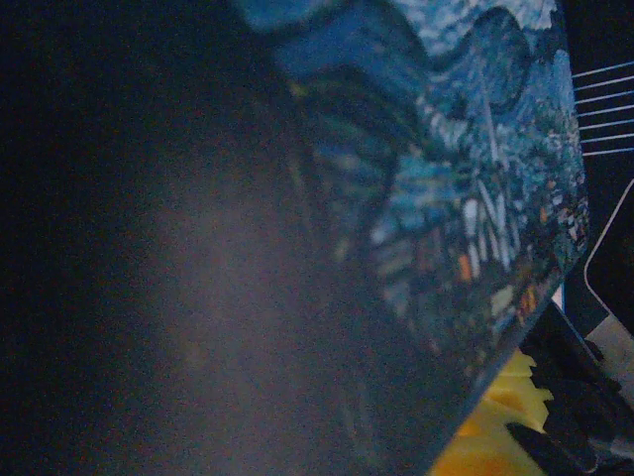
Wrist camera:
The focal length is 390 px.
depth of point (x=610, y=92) 51.7cm.
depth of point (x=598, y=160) 53.1cm.
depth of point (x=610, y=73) 51.6cm.
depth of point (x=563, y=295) 56.6cm.
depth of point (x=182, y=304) 4.3cm.
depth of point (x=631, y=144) 50.7cm.
